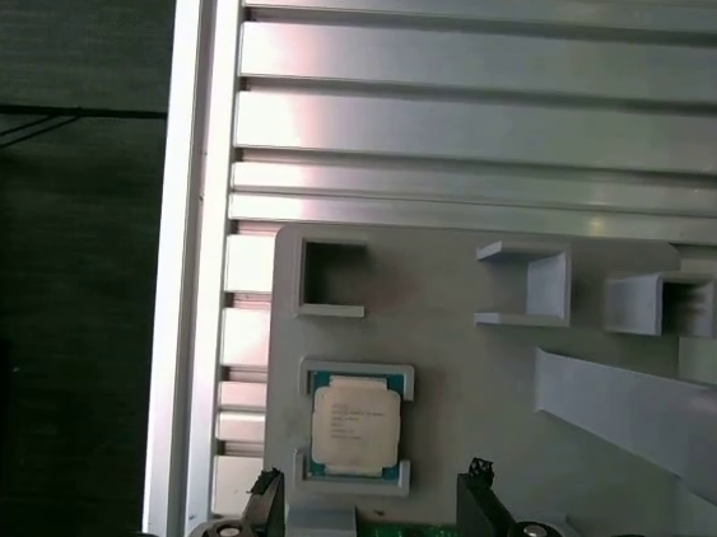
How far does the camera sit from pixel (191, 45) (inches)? 10.9 inches
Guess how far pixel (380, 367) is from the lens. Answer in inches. 10.0 inches
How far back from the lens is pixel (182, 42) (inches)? 11.0 inches
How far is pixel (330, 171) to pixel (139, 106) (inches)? 40.5 inches
